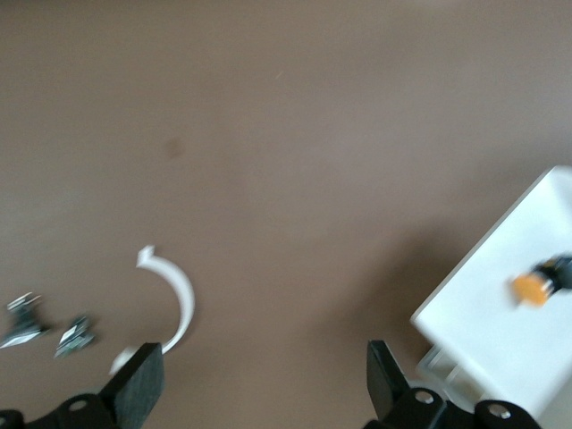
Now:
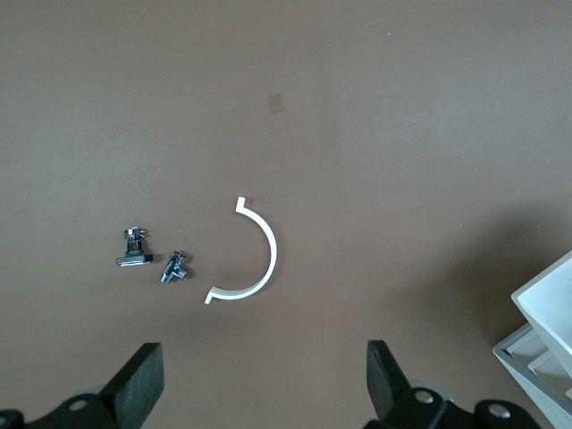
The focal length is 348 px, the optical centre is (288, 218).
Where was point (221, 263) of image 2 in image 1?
[130, 321]
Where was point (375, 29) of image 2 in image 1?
[265, 69]
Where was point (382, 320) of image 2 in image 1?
[309, 354]
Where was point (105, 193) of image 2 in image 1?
out of view
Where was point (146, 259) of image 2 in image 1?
[40, 331]
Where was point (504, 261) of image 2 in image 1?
[415, 277]
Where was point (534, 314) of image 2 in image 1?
[436, 330]
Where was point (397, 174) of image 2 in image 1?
[304, 206]
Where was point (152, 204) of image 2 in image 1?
[43, 267]
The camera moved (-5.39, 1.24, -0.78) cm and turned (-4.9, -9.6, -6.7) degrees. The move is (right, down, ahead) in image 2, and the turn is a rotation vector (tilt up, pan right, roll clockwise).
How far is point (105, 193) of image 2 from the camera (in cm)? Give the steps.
Match in image 1: out of view, so can't triangulate
Estimated depth ≈ 61.0 cm
